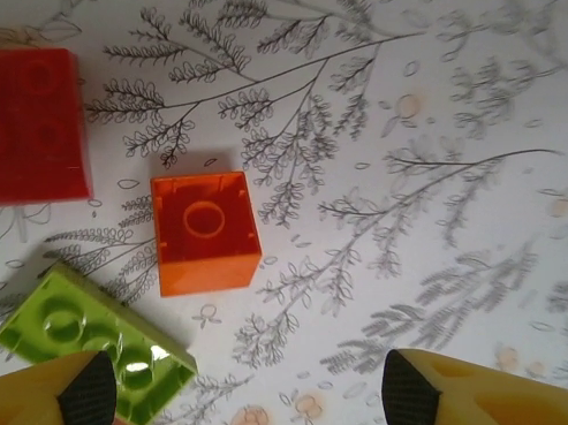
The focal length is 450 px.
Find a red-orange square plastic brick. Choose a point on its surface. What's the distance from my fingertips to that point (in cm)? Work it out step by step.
Where the fingertips would meet: at (248, 371), depth ≈ 9.4 cm
Red-orange square plastic brick: at (209, 251), depth ≈ 13.7 cm
Ahead = object depth - fingertip depth = 13.7 - 9.4 = 4.3 cm
Right of the fingertips ≈ -1.1 cm
Down from the fingertips ≈ -2.1 cm
Total distance = sqrt(ahead^2 + right^2 + down^2) = sqrt(4.3^2 + (-1.1)^2 + (-2.1)^2) = 4.9 cm
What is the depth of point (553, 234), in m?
0.198
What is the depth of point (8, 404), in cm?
7.0
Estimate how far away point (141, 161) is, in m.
0.154
